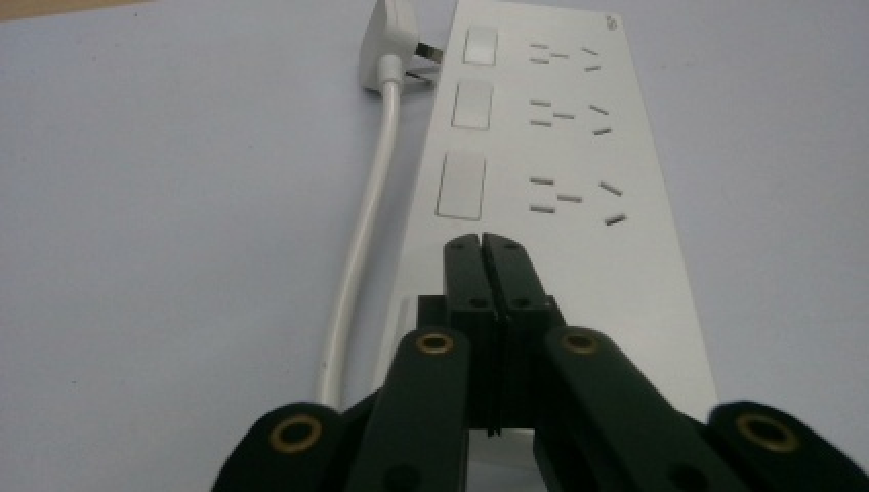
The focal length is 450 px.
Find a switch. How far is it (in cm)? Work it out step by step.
Pixel: (460, 199)
Opposite edges: (442, 183), (482, 187)
Apparent span = √((482 − 442)² + (187 − 183)²) = 40 px
Physical span ≈ 1.4 cm
Depth = focal length × physical span ÷ apparent span = 450 × 1.4 ÷ 40 = 15.8 cm
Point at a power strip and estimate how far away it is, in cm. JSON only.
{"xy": [542, 169], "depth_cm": 15.4}
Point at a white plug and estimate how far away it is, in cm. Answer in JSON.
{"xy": [390, 39], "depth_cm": 19.2}
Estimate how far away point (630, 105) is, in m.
0.179
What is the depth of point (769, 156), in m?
0.201
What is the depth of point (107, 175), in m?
0.178
